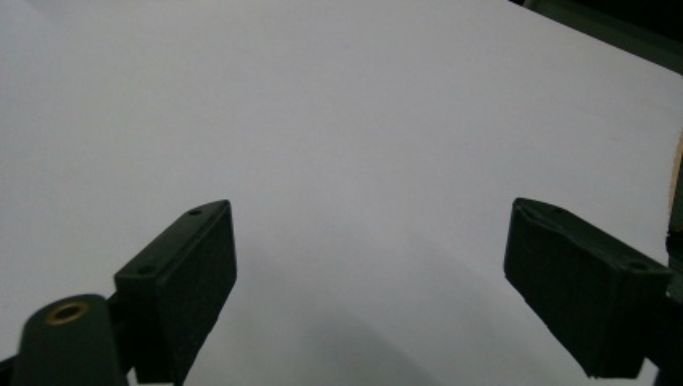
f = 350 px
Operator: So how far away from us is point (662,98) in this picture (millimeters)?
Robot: 307 millimeters.
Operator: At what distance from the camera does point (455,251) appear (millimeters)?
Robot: 163 millimeters.
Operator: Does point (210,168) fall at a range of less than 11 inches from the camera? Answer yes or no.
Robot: Yes.
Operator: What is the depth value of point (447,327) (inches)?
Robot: 5.4 inches.
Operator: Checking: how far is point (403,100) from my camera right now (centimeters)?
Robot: 23.5 centimeters.
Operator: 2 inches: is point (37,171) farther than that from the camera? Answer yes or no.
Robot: Yes.
